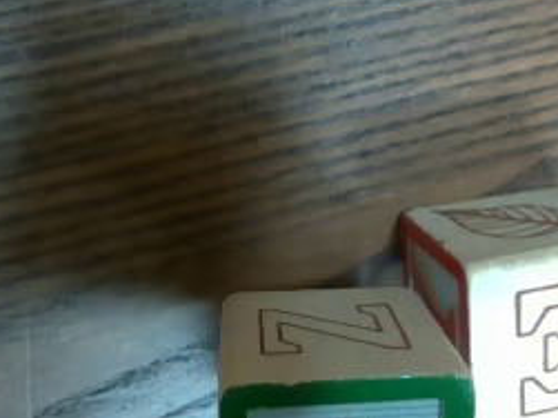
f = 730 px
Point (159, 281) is 0.0 cm above the work surface.
